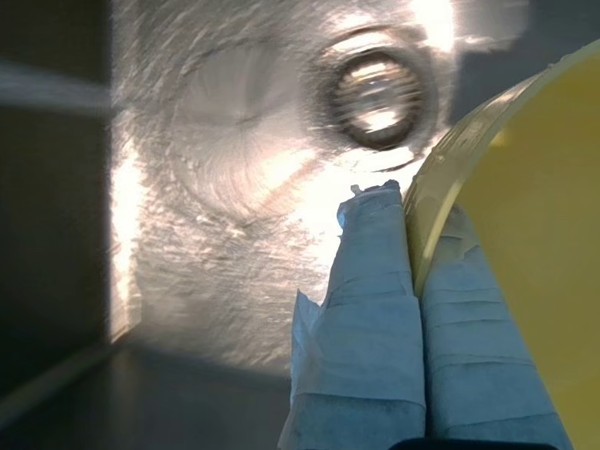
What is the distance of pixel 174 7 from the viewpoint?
44.9 cm

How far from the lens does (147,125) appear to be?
475 mm

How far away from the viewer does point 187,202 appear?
480mm

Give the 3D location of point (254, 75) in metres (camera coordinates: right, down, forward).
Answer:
(-0.038, -0.130, 0.442)

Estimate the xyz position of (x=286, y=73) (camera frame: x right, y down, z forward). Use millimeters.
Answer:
(-10, -130, 434)

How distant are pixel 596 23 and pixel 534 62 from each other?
0.052 metres

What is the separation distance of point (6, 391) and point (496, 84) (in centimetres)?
45.7

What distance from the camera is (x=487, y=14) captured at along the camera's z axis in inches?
14.85

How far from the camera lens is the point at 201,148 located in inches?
18.37

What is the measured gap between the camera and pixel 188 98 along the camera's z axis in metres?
0.461

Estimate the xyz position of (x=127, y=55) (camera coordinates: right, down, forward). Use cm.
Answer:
(-15.3, -15.2, 46.8)

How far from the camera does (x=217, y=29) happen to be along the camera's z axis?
1.452ft

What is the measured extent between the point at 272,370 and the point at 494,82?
1.079ft

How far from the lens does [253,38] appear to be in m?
0.436

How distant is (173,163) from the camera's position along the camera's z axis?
47.6 centimetres

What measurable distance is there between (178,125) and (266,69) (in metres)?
0.097
